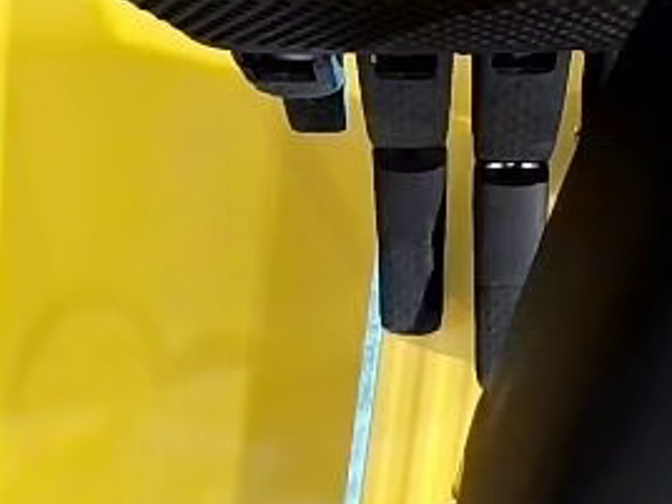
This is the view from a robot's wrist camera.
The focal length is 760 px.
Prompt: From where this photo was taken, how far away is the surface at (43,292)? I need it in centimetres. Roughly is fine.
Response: Roughly 49 cm

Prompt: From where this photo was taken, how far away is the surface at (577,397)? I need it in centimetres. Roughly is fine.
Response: Roughly 6 cm

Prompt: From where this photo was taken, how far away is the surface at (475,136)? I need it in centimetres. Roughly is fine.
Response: Roughly 15 cm

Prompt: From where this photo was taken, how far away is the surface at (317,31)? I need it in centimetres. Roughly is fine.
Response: Roughly 9 cm

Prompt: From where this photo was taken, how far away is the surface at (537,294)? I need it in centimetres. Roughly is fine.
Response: Roughly 7 cm

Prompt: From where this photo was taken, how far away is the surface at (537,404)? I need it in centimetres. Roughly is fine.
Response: Roughly 7 cm

